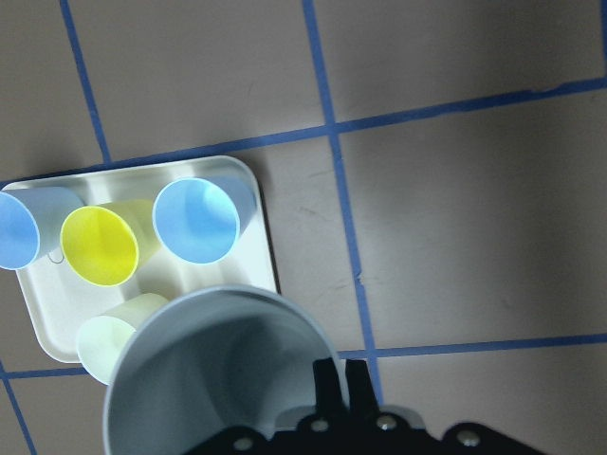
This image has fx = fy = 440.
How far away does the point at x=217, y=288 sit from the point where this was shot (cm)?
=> About 15.8 cm
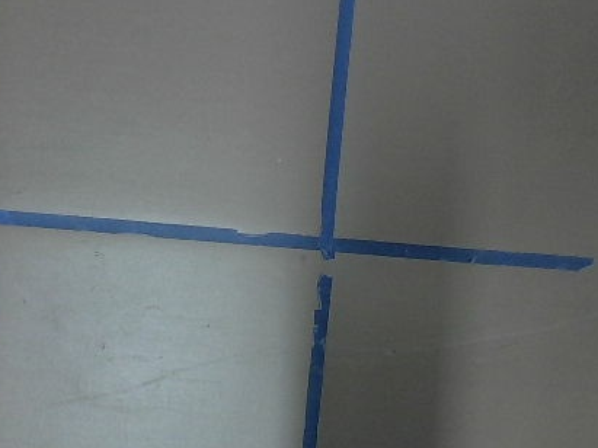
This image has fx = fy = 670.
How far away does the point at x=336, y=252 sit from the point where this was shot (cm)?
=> About 46.9 cm
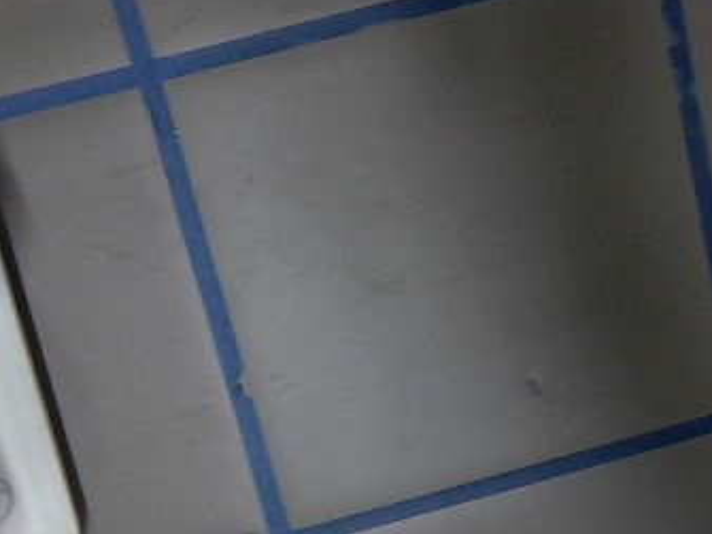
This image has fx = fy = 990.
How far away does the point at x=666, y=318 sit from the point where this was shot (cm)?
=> About 47.8 cm
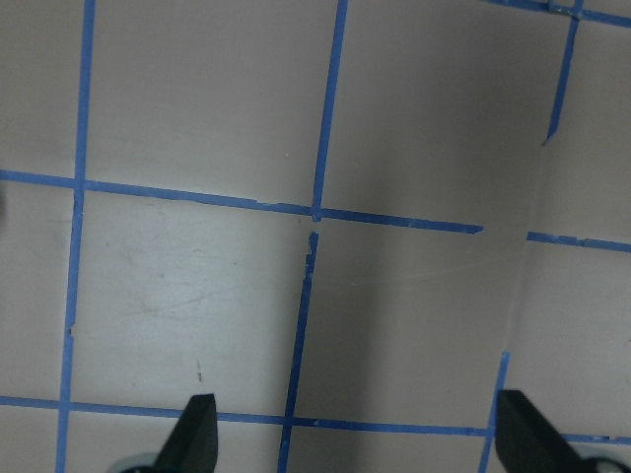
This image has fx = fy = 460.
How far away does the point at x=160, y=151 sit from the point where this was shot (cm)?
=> About 45.8 cm
